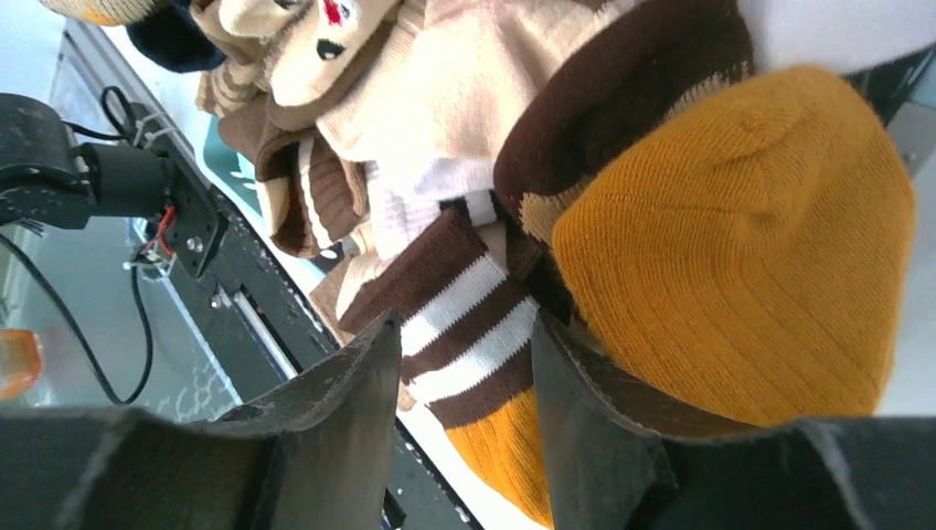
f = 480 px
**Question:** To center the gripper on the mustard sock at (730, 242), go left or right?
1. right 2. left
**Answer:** 1

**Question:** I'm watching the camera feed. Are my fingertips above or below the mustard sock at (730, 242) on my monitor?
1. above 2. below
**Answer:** 2

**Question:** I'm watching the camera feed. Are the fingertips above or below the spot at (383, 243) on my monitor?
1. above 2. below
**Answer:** 2

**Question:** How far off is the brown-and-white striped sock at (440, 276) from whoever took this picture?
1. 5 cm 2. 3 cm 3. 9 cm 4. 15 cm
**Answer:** 4

